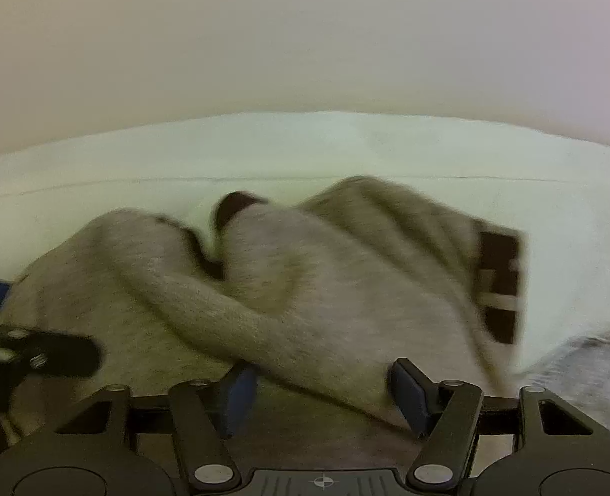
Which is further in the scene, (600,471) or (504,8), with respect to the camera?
(504,8)

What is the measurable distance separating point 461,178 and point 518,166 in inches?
3.75

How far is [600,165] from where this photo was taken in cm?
41.0

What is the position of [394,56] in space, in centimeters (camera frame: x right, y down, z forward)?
(10.2, -22.4, 38.3)

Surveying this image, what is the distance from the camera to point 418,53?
1.272 feet

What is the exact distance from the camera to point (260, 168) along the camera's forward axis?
264 mm

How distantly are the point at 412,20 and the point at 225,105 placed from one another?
240 millimetres

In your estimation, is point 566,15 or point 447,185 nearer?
point 447,185

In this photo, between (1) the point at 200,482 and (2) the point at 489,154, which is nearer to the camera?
(1) the point at 200,482

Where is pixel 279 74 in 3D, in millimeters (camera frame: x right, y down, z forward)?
(-27, -181, 357)

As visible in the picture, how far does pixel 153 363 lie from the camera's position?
15.7cm

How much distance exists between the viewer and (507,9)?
0.385 meters

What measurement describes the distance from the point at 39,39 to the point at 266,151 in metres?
0.272

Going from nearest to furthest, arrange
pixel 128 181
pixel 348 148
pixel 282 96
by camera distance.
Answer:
1. pixel 128 181
2. pixel 348 148
3. pixel 282 96

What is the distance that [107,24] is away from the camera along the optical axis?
275mm

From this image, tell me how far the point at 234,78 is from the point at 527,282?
0.370 m

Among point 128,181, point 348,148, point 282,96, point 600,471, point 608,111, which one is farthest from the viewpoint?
point 608,111

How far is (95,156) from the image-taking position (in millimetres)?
235

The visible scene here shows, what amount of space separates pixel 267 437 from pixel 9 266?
0.693 ft

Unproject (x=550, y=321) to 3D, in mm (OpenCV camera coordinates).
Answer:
(284, 80, 355)

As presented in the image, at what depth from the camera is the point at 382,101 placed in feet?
1.331

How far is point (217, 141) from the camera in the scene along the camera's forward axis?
0.867ft

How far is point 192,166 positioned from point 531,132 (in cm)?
39.5
